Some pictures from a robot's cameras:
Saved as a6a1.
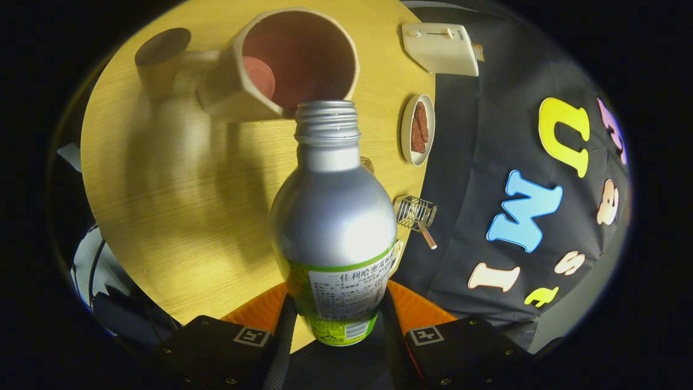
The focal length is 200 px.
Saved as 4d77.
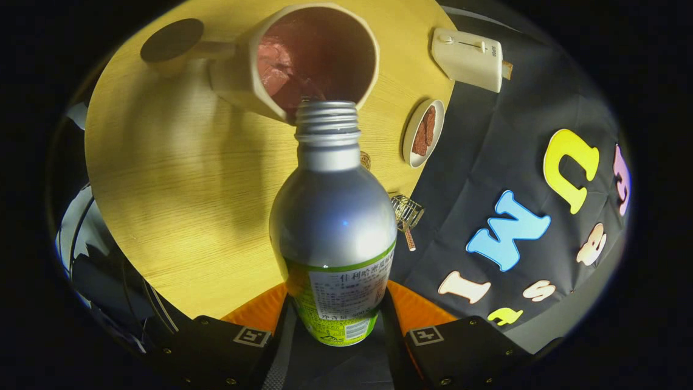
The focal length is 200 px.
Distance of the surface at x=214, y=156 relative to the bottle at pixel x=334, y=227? ~16.6 centimetres
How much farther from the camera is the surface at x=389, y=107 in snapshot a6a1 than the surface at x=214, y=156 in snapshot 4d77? 20.7 centimetres
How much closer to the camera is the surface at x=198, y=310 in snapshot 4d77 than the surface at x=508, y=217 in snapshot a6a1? 37.8 centimetres
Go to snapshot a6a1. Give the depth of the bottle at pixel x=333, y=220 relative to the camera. ~7.3 centimetres
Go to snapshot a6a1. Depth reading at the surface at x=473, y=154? ~63.4 centimetres
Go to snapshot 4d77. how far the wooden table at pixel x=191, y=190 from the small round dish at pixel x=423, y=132 ~49.5 centimetres
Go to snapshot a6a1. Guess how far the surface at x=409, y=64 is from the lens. ~38.3 centimetres
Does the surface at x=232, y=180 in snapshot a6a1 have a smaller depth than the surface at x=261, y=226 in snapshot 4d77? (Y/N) Y
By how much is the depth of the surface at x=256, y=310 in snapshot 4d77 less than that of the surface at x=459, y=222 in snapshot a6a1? 63.5 centimetres
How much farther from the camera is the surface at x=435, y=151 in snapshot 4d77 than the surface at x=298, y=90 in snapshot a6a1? 55.8 centimetres
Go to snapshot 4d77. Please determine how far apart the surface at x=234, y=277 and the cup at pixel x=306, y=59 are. ~35.2 centimetres
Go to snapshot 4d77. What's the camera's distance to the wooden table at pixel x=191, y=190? ~15.9 centimetres
